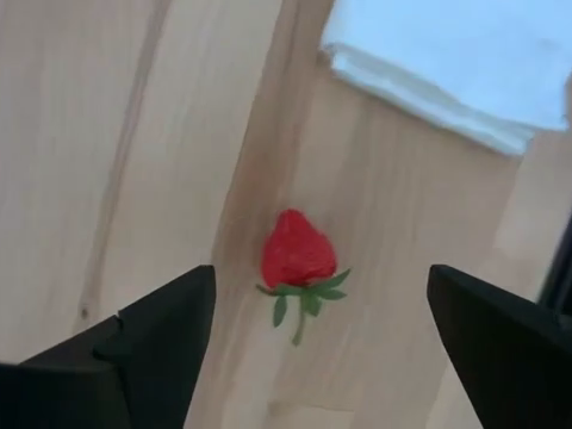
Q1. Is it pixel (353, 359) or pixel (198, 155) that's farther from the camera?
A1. pixel (353, 359)

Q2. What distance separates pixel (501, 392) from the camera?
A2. 7.6 cm

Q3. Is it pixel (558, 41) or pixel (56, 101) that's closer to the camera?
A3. pixel (56, 101)

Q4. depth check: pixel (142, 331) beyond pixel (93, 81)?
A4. nope

